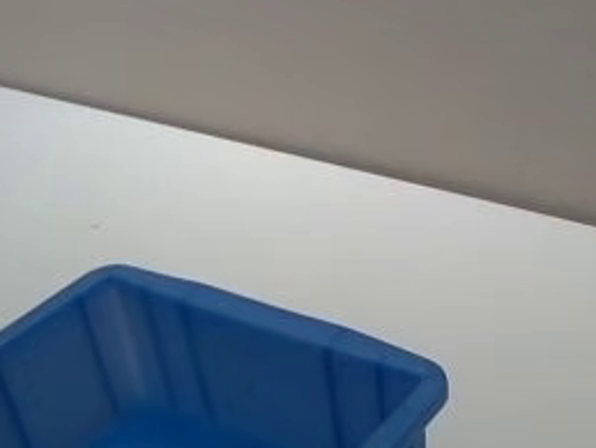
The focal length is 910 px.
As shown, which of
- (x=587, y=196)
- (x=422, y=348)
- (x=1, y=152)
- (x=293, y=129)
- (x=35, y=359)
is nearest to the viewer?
(x=35, y=359)

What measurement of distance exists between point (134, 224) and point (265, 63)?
0.147 metres

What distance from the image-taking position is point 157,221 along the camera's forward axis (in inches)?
23.61

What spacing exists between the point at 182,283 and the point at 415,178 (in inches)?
10.09

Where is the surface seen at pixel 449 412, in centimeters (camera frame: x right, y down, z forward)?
(7.0, 8.7, 40.8)

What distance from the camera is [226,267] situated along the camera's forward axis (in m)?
0.542

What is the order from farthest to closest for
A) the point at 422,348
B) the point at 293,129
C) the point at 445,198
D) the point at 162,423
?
the point at 293,129 > the point at 445,198 > the point at 422,348 > the point at 162,423

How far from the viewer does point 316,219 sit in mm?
579

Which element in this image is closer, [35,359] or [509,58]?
[35,359]

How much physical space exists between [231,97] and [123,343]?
0.305 metres

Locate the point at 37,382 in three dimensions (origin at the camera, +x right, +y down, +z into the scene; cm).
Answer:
(-10.8, 6.7, 39.0)

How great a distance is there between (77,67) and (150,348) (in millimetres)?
426

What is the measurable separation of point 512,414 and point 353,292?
0.434ft

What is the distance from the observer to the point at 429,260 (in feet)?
1.717

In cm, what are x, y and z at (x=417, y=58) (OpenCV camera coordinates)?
(7.5, -10.2, 56.8)

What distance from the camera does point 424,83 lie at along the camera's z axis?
575 millimetres

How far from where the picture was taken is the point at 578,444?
378 mm

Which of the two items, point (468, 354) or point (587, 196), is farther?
point (587, 196)

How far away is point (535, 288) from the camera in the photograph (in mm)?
485

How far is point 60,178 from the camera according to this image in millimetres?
671

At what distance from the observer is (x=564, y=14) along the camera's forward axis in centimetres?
49.5

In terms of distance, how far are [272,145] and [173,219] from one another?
0.380ft

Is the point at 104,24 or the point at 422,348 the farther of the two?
the point at 104,24
